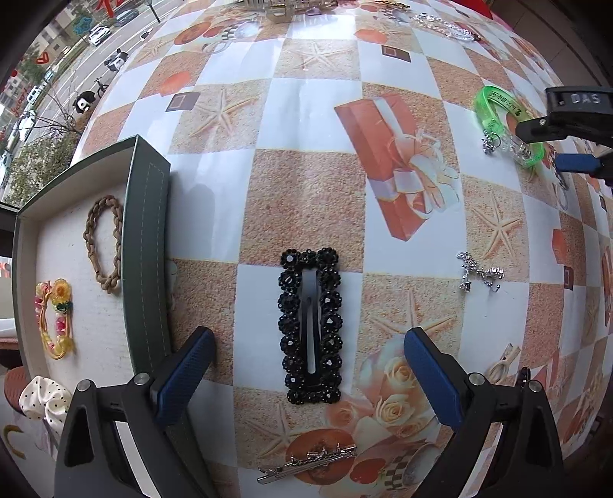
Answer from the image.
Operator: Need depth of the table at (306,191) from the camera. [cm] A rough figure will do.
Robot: About 12 cm.
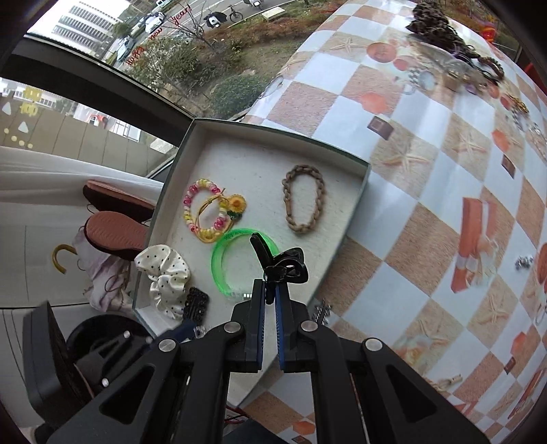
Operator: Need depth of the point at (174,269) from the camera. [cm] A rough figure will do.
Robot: About 23 cm.
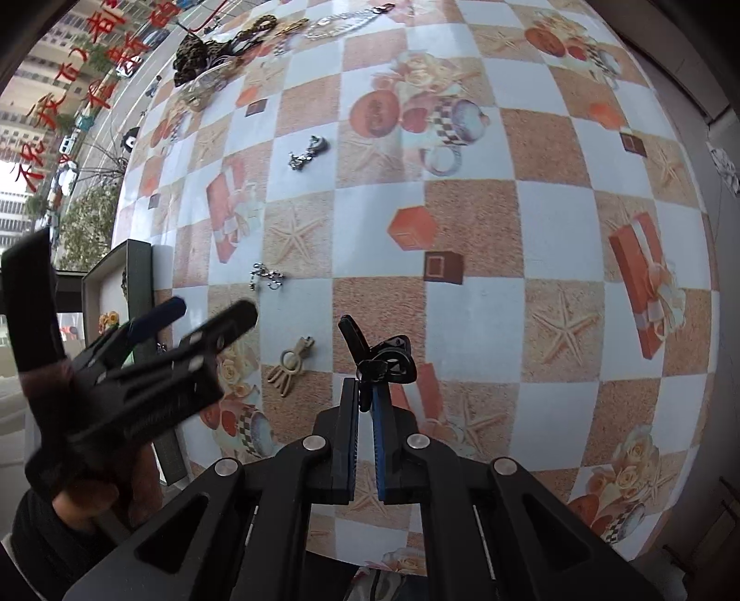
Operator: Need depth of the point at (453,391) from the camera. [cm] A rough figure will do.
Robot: About 17 cm.
